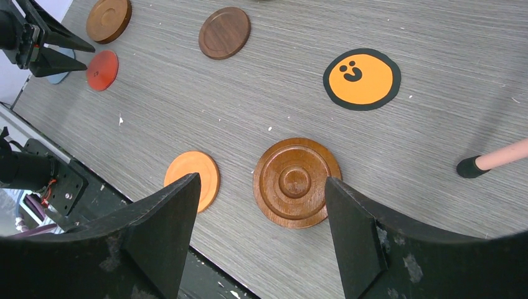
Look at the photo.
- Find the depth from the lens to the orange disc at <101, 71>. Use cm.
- ~50.7cm
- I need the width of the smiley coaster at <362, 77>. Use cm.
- ~9.1cm
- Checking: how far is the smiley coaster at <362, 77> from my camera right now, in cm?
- ~33.1cm
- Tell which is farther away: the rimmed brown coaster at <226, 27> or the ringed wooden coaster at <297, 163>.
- the rimmed brown coaster
